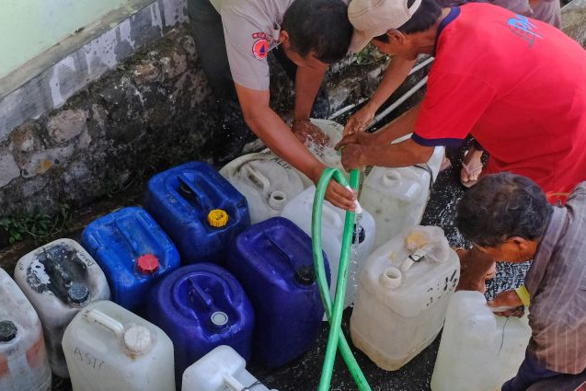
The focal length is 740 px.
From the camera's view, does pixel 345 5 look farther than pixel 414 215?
No

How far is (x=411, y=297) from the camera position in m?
3.03

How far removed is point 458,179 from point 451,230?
384mm

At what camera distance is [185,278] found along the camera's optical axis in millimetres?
2957

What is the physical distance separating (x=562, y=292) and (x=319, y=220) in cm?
93

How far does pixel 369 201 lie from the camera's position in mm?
3535

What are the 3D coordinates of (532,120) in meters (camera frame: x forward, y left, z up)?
(3.01, -0.95, 0.29)

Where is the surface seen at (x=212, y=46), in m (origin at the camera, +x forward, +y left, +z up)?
(3.69, 0.41, 0.74)

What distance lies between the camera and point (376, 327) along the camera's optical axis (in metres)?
3.22

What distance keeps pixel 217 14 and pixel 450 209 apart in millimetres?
1650

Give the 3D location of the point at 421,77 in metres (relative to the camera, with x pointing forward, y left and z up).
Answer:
(4.81, -0.82, 0.75)

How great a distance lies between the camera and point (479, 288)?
3660 millimetres

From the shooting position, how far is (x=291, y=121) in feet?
14.1

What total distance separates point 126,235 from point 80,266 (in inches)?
10.1

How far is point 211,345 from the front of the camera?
2.85m

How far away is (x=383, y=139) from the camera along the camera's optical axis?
3.21 metres

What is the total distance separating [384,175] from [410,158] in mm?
440

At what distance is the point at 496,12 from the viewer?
9.71ft

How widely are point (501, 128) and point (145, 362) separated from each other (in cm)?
171

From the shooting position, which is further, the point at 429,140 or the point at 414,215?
the point at 414,215
